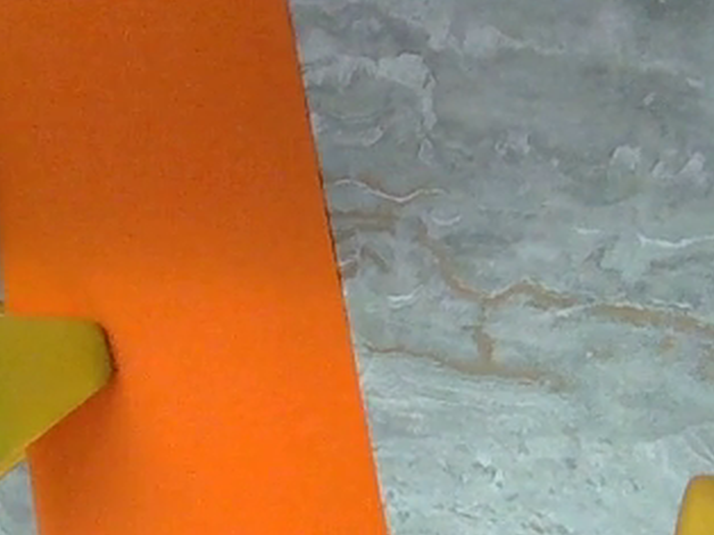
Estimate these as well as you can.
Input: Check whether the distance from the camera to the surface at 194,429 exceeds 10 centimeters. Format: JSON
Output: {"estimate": true}
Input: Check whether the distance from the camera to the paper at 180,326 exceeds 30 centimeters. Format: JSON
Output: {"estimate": false}
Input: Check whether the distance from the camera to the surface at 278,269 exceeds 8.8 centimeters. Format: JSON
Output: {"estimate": true}
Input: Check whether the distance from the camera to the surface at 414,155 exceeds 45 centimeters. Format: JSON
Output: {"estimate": false}
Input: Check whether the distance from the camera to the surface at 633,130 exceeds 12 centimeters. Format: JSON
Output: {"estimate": true}
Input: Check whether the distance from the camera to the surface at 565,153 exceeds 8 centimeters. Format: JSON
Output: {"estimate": true}
